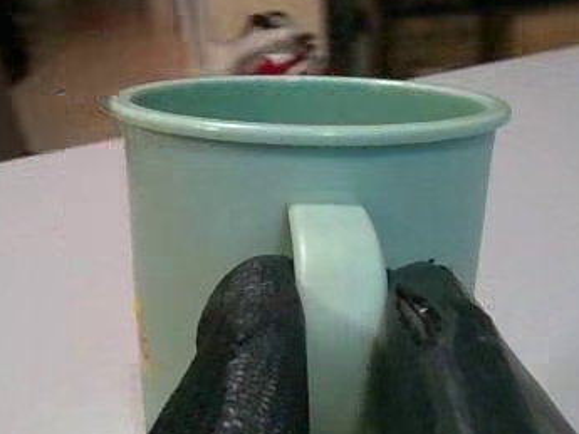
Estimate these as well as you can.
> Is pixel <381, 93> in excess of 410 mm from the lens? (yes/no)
no
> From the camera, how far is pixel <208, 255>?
10.9 cm
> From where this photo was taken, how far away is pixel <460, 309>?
8.1 cm
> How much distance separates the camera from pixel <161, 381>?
13.7 cm
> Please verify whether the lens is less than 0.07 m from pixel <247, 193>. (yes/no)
no
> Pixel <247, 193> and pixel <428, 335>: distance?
3.8 cm
